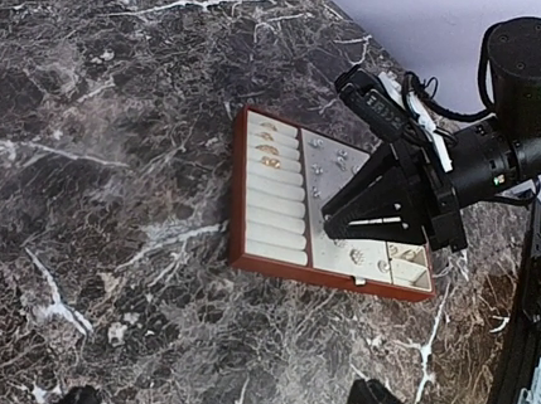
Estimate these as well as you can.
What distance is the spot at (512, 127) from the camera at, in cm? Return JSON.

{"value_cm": 26.3}

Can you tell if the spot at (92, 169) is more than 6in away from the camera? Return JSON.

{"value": true}

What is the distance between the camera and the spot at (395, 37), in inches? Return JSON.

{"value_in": 28.6}

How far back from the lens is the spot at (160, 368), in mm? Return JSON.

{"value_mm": 266}

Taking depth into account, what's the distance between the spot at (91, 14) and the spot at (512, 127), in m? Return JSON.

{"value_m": 0.398}

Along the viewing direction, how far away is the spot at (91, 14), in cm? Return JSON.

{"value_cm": 38.8}

